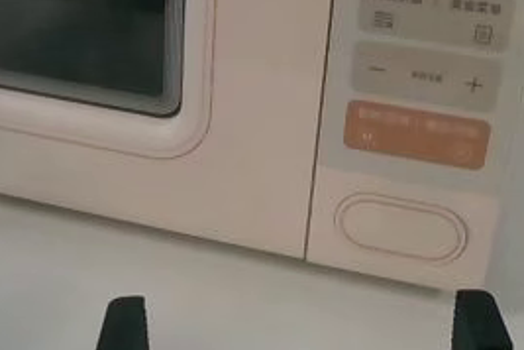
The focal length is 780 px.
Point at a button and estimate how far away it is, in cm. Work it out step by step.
Position in the image: (379, 223)
Endpoints: (335, 216), (465, 239)
Span in pixels = sqrt((465 - 335)**2 + (239 - 216)**2) = 132 px
True span ~ 5.6 cm
Distance from the camera = focal length * true span / span in pixels = 780 * 5.6 / 132 = 33.1 cm
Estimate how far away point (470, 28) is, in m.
0.299
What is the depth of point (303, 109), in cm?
32.9
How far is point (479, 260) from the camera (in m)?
0.335
